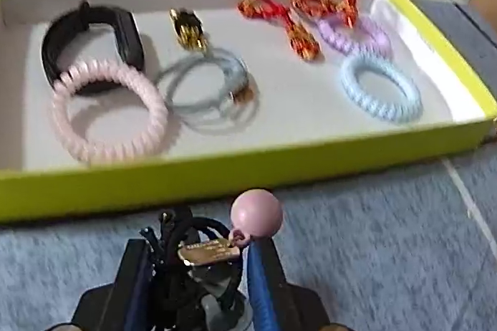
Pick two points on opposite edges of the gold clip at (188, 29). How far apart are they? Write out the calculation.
True size ≈ 2.6 cm
Edge pixels: (182, 9), (195, 50)
Size in pixels = sqrt((195 - 182)^2 + (50 - 9)^2) = 43 px
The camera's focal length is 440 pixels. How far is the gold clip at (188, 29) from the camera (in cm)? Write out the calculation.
Distance from the camera = focal length * true size / size in pixels = 440 * 2.6 / 43 = 26.6 cm
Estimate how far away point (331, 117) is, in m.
0.23
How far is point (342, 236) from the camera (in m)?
0.19
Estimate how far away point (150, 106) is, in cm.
20.4
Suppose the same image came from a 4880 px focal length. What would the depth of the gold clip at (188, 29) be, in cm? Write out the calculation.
Distance from the camera = focal length * true size / size in pixels = 4880 * 2.6 / 43 = 295.1 cm
